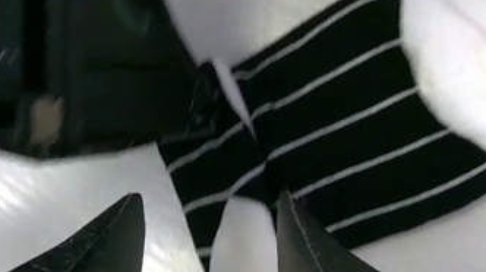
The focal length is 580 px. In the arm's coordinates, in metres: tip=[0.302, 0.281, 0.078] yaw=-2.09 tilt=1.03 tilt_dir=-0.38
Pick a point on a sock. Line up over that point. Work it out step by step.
Sock: pixel (381, 113)
Spot straight below the gripper: (253, 215)
Offset right in the image ≈ 0.045 m
Offset up in the image ≈ 0.034 m
Image right, in the arm's axes = (cos(yaw), sin(yaw)) = (cos(-2.09), sin(-2.09)) = (-0.496, -0.868)
Image up, in the arm's axes = (-sin(yaw), cos(yaw)) = (0.868, -0.496)
Move = offset right * image right + offset up * image up = 0.045 * (-0.496, -0.868) + 0.034 * (0.868, -0.496) = (0.007, -0.056) m
Target = tip + move = (0.302, 0.281) + (0.007, -0.056) = (0.309, 0.225) m
Distance to move = sqrt(0.007^2 + (-0.056)^2) = 0.056 m
Lined up to begin with (within 0.02 m)? 0.056 >= 0.02, so no
